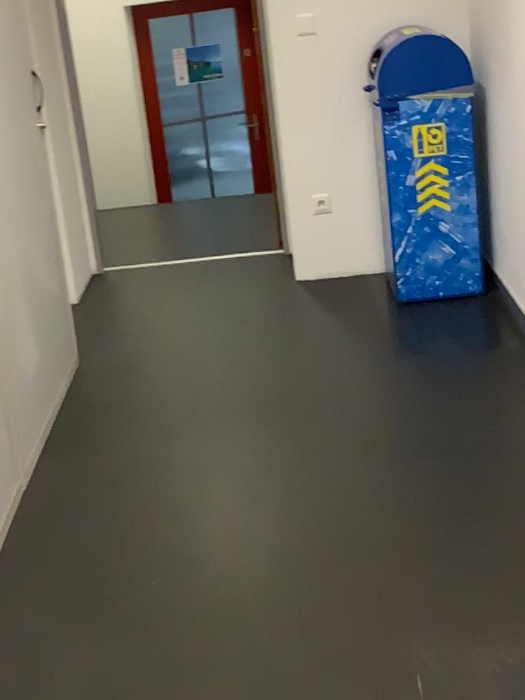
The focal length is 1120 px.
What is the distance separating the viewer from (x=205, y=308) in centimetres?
477

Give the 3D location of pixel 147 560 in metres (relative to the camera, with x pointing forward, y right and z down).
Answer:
(2.97, -0.30, 0.54)

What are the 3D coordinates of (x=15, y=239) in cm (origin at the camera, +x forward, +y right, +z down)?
(367, -81, -36)

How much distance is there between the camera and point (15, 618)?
109 inches

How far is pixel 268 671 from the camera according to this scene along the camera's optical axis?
8.27ft

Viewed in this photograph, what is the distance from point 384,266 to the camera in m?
4.96

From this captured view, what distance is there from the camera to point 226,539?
303 centimetres

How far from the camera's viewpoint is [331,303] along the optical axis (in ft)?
15.4

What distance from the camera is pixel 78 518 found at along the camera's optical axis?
3203mm

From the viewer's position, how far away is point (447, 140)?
4327mm

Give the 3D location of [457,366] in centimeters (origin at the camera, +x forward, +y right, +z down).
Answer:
(399, 69, 6)

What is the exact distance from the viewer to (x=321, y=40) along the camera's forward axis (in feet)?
15.2
